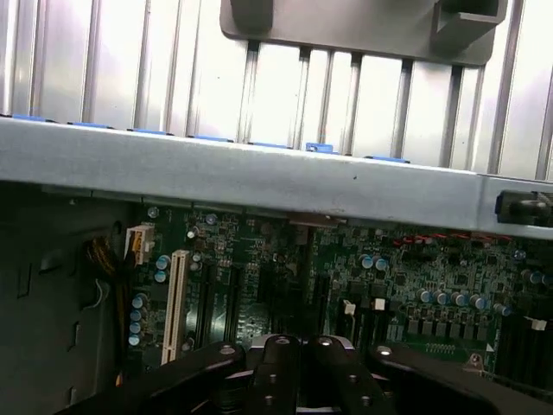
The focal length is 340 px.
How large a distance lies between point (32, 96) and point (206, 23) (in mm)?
141

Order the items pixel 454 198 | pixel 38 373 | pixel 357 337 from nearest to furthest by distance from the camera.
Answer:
pixel 454 198 < pixel 38 373 < pixel 357 337

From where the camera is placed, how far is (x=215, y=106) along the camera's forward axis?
256 mm

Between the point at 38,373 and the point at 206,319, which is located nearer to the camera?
the point at 38,373

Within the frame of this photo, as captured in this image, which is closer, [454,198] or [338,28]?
[454,198]

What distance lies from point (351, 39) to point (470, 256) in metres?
0.185

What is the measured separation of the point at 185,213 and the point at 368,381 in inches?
7.29

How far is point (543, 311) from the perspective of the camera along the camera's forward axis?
0.250 meters

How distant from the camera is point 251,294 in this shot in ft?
0.811

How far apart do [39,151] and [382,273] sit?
0.220 m

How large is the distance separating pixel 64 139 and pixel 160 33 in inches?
7.90

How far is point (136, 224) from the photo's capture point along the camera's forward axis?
0.243 m

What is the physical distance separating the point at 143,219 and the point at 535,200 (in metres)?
0.224

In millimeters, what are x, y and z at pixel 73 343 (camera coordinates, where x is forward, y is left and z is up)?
(189, 113, -74)

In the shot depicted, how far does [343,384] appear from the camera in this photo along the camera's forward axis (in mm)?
85

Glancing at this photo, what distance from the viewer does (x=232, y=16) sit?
0.250m

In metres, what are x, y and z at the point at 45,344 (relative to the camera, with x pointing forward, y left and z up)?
(0.163, 0.112, -0.064)

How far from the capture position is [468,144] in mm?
263

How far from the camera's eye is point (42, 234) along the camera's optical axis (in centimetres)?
15.0

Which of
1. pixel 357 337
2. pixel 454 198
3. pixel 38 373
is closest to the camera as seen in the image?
pixel 454 198

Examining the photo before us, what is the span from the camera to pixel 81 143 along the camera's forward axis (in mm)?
91

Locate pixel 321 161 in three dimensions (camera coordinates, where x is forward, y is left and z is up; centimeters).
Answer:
(9.4, -1.3, 1.4)

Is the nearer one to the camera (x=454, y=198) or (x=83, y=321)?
(x=454, y=198)
